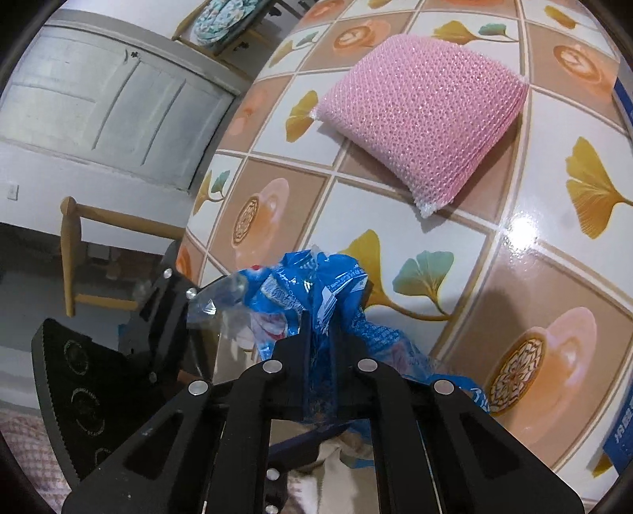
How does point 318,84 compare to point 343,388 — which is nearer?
point 343,388

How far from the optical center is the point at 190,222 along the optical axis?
27.2 centimetres

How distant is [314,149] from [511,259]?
15.2 cm

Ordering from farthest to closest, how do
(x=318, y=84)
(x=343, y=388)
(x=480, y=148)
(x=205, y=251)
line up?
(x=205, y=251), (x=318, y=84), (x=480, y=148), (x=343, y=388)

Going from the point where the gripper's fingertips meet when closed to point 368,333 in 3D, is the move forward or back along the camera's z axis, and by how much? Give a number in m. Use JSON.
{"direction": "back", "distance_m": 0.022}

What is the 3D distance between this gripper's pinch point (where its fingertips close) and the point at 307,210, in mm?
81

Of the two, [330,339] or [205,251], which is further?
[205,251]

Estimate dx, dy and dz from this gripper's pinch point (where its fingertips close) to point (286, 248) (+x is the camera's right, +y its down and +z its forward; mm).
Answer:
(-28, -44, 42)

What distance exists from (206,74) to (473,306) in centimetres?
174.8

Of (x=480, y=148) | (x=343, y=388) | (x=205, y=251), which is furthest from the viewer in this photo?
(x=205, y=251)

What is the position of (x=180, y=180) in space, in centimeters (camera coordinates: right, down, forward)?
(-98.7, -54.4, 140.3)

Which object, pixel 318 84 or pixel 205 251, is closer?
pixel 318 84

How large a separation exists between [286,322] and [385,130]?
0.110 metres

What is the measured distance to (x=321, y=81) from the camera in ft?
0.594

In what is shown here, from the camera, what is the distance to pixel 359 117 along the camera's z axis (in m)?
0.120

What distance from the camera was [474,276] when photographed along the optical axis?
0.104 meters

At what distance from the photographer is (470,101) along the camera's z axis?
0.271 ft

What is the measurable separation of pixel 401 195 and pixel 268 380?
116 millimetres

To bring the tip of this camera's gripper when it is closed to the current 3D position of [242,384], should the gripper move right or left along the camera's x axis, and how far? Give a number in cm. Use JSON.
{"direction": "left", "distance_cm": 2.6}

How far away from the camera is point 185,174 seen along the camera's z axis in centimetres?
141.1

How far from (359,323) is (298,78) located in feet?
0.789

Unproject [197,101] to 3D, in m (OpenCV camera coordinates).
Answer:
(-0.843, -1.052, 1.203)

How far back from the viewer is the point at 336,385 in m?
0.070

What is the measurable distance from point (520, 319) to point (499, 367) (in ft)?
0.083

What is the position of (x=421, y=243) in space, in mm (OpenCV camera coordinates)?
(52, -9, 122)

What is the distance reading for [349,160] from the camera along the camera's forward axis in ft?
0.505

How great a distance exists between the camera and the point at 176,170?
1.346 meters
